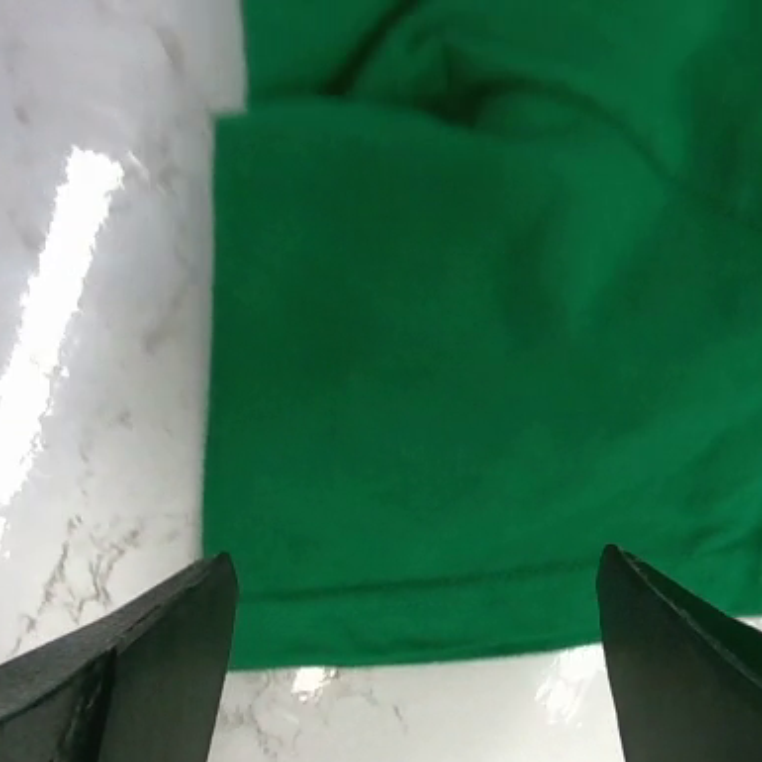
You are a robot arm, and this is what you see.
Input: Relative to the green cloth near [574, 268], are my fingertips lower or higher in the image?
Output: lower
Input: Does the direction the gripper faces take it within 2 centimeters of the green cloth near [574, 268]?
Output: nope
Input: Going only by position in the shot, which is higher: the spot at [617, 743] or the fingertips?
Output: the fingertips
